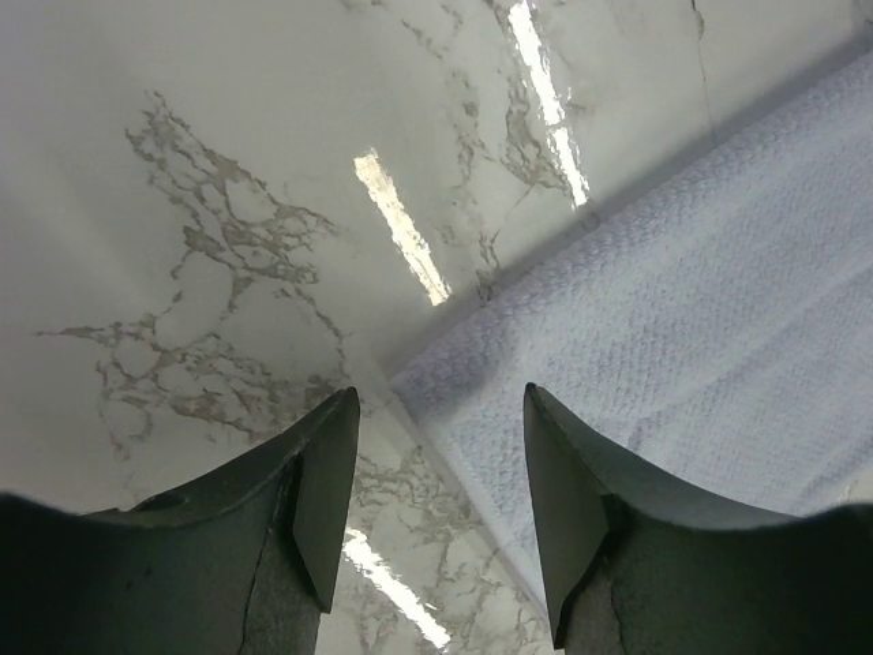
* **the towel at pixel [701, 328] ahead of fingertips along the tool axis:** 4.8 centimetres
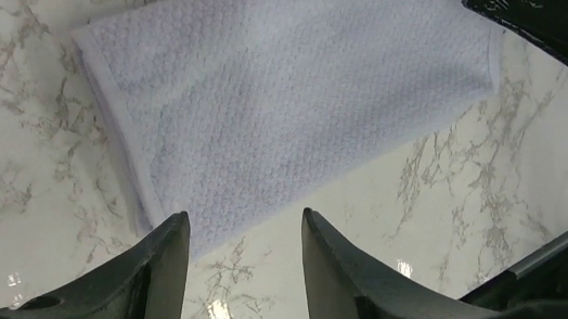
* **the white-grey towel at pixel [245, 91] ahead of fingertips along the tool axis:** 8.7 centimetres
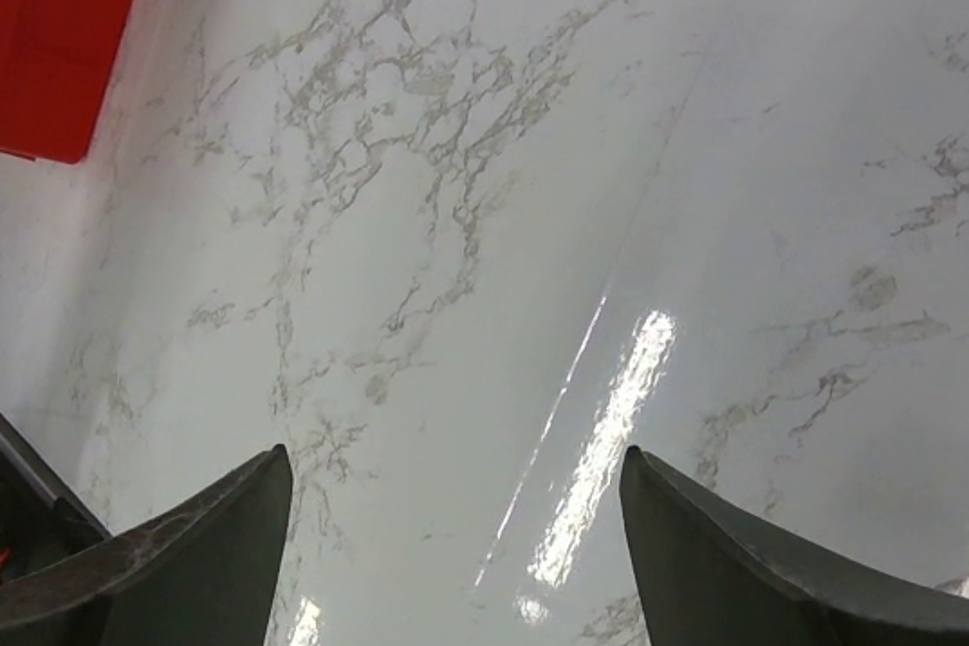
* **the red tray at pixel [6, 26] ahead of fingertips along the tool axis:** 30.5 centimetres
